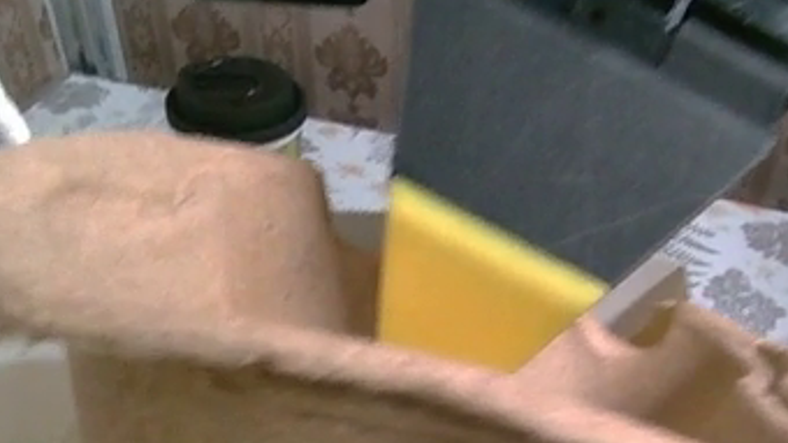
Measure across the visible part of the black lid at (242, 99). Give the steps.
Physical size ≈ 8.2 cm
Edges: (173, 87), (305, 110)
Apparent size = √((305 - 173)² + (110 - 87)²) = 134 px
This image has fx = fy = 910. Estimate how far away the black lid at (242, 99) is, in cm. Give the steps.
Depth = focal length × physical size / apparent size = 910 × 8.2 / 134 = 55.7 cm
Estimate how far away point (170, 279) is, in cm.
11.1
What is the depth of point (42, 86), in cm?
81.3
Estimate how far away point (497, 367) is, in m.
0.14
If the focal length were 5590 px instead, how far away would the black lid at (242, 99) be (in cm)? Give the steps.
Depth = focal length × physical size / apparent size = 5590 × 8.2 / 134 = 342.1 cm
